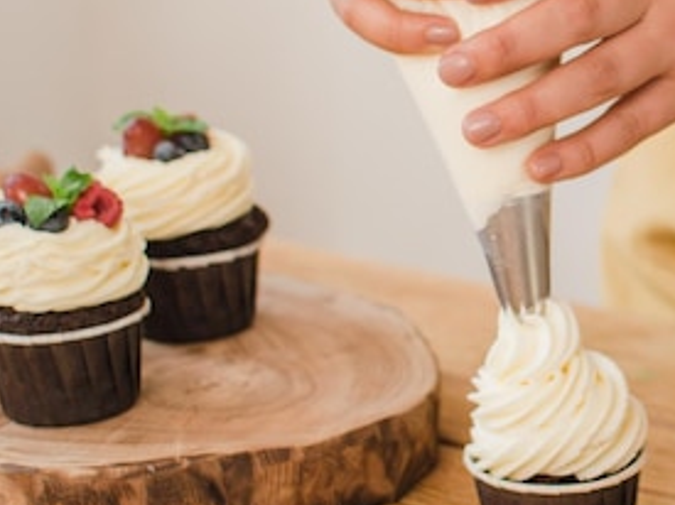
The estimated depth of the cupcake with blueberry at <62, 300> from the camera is 1086 mm.
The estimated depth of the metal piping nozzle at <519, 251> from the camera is 1014 mm.
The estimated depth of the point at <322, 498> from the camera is 1030 mm.
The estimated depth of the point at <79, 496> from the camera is 1002 mm.
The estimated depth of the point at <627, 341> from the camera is 1208 mm.
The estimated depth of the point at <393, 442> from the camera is 1047 mm.
